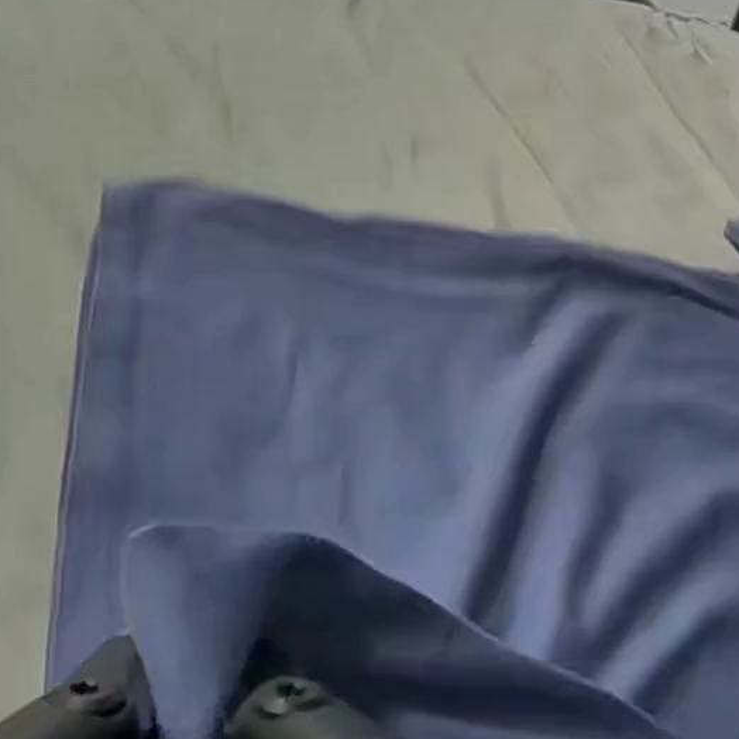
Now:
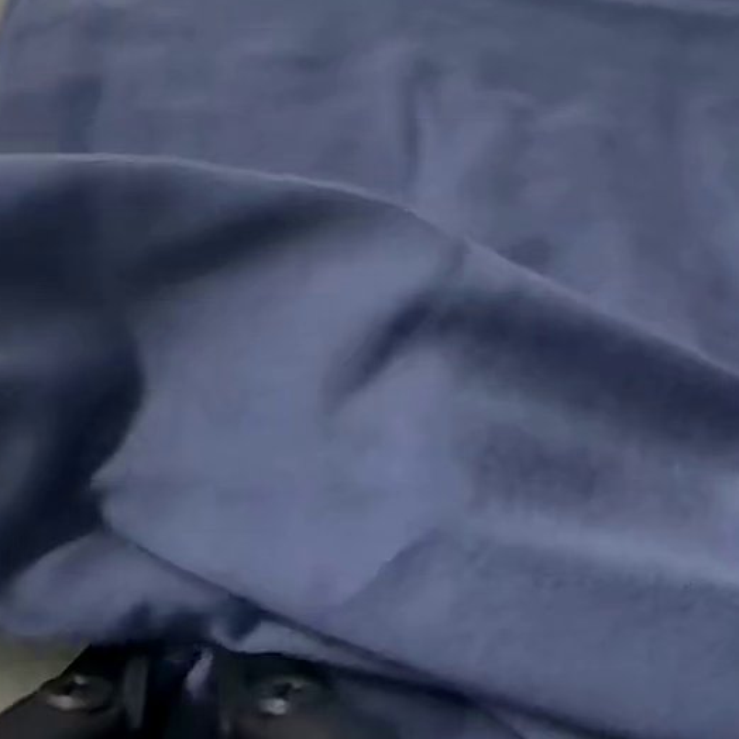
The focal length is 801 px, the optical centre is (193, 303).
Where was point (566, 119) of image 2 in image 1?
[371, 362]
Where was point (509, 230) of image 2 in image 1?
[332, 417]
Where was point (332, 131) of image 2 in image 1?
[249, 367]
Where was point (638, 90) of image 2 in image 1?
[417, 345]
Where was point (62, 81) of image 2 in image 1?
[120, 347]
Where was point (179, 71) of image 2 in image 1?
[173, 330]
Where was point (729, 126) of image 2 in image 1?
[469, 363]
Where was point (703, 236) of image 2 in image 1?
[437, 421]
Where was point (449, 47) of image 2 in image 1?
[313, 322]
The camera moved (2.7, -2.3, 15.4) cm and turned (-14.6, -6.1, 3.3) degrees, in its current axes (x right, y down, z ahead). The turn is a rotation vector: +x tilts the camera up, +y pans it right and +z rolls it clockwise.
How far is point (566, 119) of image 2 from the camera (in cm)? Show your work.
In image 1: (371, 362)
Lens distortion: too large to triangulate
Depth ≈ 15.4 cm
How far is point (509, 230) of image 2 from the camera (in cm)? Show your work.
In image 1: (332, 417)
Lens distortion: too large to triangulate
Depth ≈ 13.6 cm
